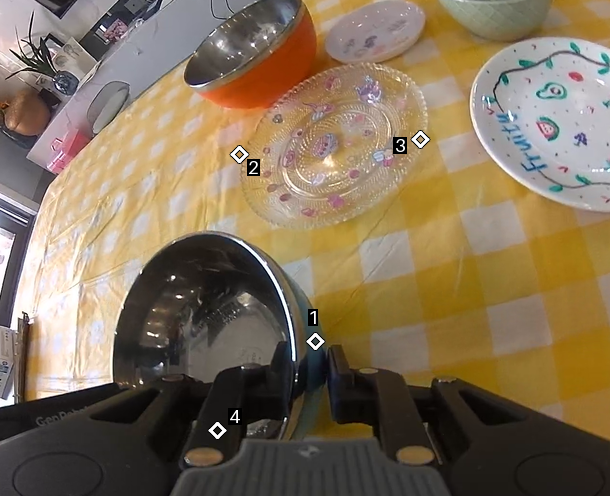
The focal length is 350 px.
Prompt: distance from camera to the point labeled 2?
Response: 0.310m

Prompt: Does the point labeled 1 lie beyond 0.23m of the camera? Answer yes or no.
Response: no

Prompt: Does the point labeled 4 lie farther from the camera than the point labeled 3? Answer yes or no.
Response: no

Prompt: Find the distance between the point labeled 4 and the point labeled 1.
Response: 0.070m

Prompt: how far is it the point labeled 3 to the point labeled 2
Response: 0.166m

